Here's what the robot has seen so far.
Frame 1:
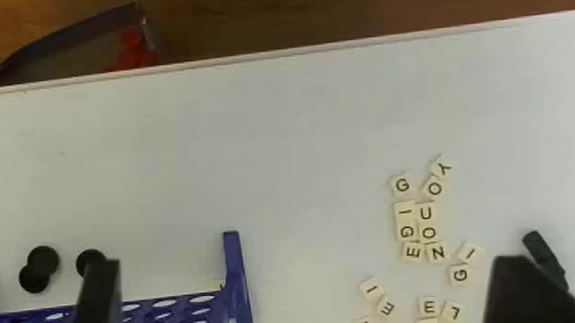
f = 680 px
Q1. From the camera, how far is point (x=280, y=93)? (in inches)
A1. 25.4 in

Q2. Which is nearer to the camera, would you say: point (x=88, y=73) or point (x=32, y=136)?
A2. Point (x=32, y=136)

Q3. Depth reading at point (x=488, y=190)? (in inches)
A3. 25.8 in

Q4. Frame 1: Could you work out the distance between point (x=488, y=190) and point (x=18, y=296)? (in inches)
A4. 18.6 in

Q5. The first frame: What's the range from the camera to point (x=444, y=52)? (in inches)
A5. 25.2 in

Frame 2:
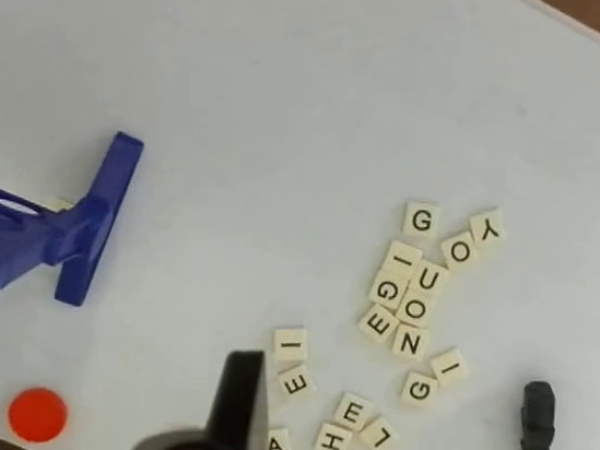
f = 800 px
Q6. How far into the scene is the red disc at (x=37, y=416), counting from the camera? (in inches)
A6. 18.5 in

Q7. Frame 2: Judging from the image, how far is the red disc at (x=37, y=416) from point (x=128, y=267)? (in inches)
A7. 4.1 in

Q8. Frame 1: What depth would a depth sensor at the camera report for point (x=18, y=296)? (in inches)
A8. 26.4 in

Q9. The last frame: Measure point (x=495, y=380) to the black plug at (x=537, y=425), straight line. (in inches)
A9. 1.4 in

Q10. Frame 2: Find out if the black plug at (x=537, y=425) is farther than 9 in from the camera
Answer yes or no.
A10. Yes

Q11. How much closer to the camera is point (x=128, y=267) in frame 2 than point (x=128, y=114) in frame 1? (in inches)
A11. 7.5 in

